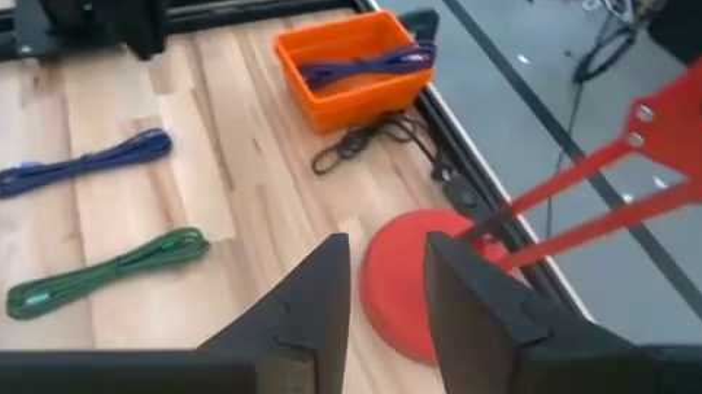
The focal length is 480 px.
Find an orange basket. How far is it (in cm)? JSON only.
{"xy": [359, 97], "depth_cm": 49.8}
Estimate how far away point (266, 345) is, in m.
0.058
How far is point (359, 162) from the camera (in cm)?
52.6
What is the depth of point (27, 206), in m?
0.446
